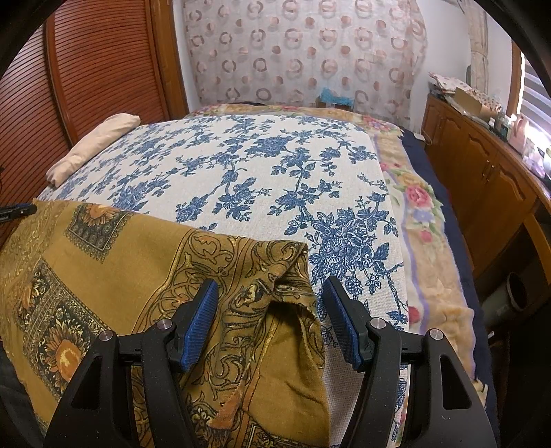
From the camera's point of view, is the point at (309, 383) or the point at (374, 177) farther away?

the point at (374, 177)

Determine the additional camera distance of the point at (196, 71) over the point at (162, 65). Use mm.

738 millimetres

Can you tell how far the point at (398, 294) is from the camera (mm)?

114 millimetres

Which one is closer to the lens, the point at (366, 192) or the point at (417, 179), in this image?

the point at (366, 192)

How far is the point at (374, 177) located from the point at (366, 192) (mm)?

32 millimetres

